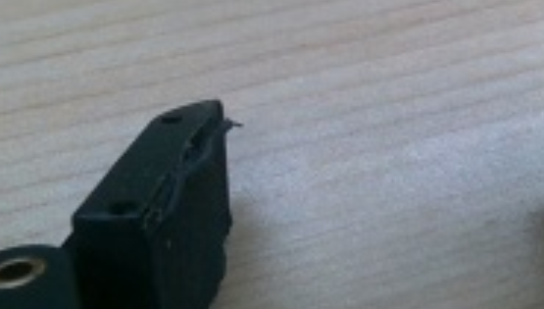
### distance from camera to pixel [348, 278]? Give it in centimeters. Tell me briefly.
In camera coordinates, pixel [348, 278] has a depth of 10.4 centimetres.

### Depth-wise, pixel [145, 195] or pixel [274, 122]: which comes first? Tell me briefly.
Comparing pixel [145, 195] and pixel [274, 122], the smaller distance from the camera belongs to pixel [145, 195].

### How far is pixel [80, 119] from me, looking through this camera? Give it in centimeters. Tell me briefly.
The distance between the lens and pixel [80, 119] is 12.2 centimetres.

